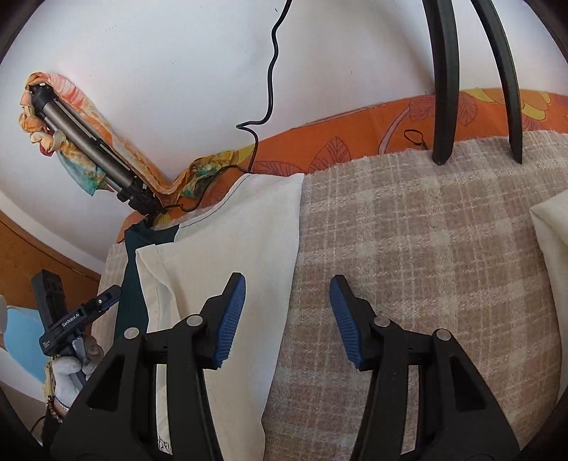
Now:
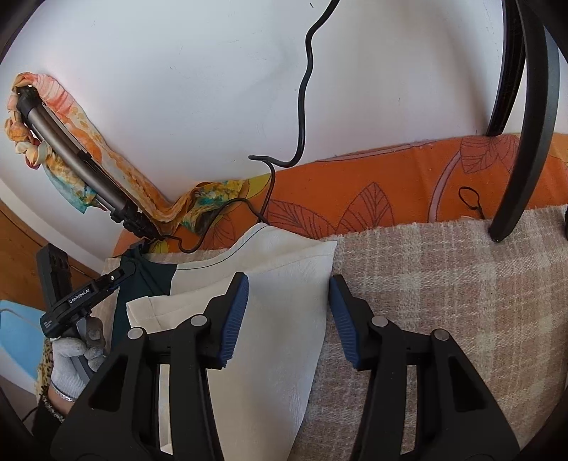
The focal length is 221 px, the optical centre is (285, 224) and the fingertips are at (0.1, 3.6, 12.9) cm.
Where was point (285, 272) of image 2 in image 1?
[264, 201]
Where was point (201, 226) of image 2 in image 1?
[199, 192]
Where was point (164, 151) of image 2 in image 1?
[166, 132]
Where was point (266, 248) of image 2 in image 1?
[250, 188]
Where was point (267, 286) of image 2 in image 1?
[252, 214]
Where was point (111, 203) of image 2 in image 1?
[119, 182]
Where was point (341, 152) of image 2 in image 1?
[311, 120]
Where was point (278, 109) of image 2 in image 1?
[256, 88]
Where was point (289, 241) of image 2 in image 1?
[267, 180]
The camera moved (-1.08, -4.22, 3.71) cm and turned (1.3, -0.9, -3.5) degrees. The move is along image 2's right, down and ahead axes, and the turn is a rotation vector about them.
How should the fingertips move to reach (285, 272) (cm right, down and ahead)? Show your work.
Same point in image 1: (264, 201)
Lens distortion: small
Without the rotation = (264, 201) rotated by (-1.3, 0.9, 3.5) degrees = (269, 205)
Parallax in y = 205 - 272 = -67 px
Pixels from centre = 205 - 224 = -19 px
Depth = (focal length * move down - pixels from centre * move ahead) / parallax = (221 * (-4.22) - (-19) * 3.71) / (-67) = (-932.62 - (-70.49)) / (-67) = -862.13 / (-67) = 12.9 cm
Right of the camera = (x - centre x) * depth / focal length = (285 - 285) * 12.9 / 221 = 0.0 cm
Down from the camera = (y - centre y) * depth / focal length = (272 - 224) * 12.9 / 221 = 2.8 cm
From the fingertips = (right, down, depth) - fingertips = (0.0, 2.8, 12.9) - (0.1, 3.6, 12.9) = (-0.1, -0.8, 0.0) cm
Would closing now pinch that exact spot? yes
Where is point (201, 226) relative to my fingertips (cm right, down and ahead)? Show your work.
Same point in image 1: (199, 192)
Lens distortion: too large to triangulate
Depth ~ 21.2 cm
Right of the camera ~ -8.5 cm
Down from the camera ~ 0.2 cm
From the fingertips = (right, down, depth) - fingertips = (-8.5, 0.2, 21.2) - (0.1, 3.6, 12.9) = (-8.6, -3.4, 8.3) cm
Would closing now pinch that exact spot? no
